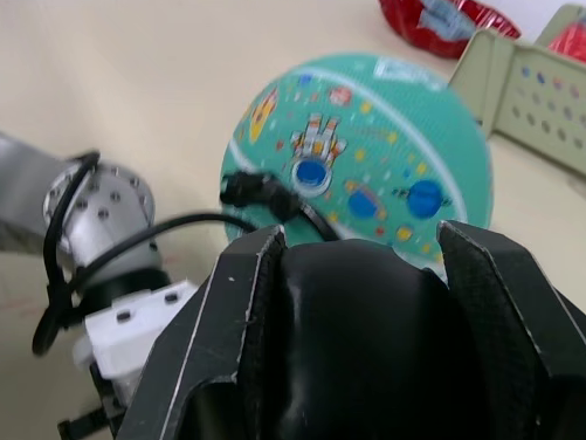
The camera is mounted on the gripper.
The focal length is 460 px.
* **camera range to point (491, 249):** 7.3 cm
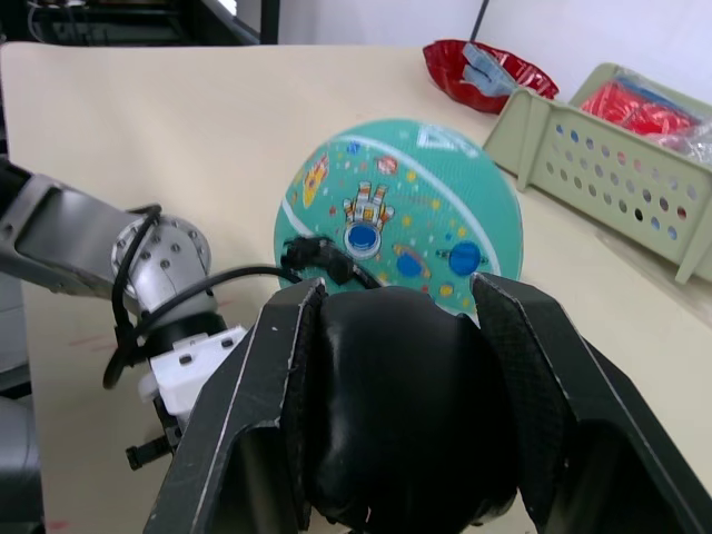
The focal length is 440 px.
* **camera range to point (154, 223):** 27.0 cm
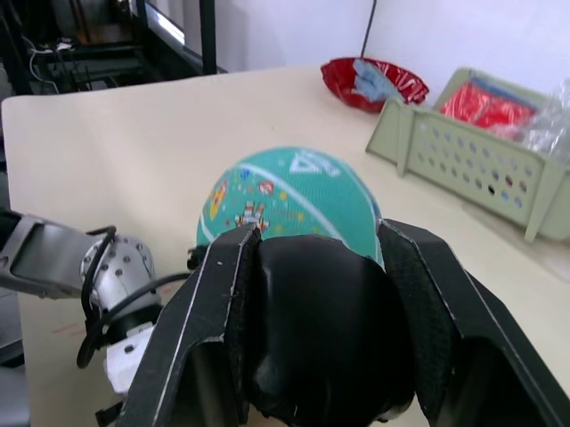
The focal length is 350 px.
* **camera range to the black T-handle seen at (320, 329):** 6.8 cm
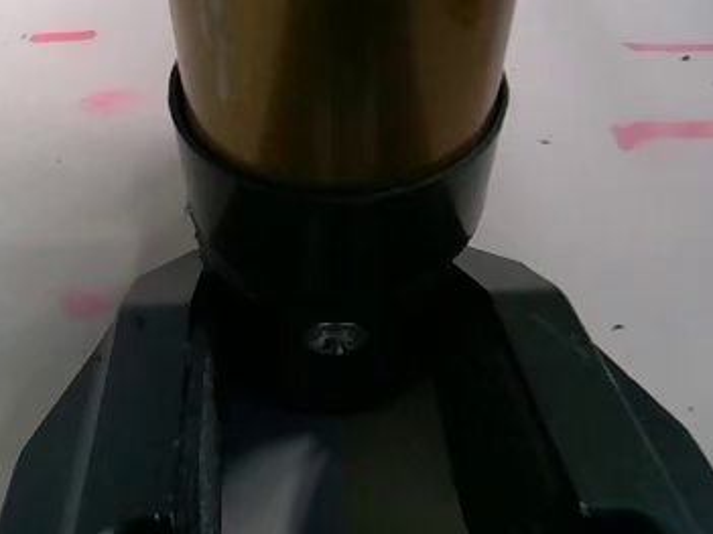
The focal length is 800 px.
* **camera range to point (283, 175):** 6.4 cm
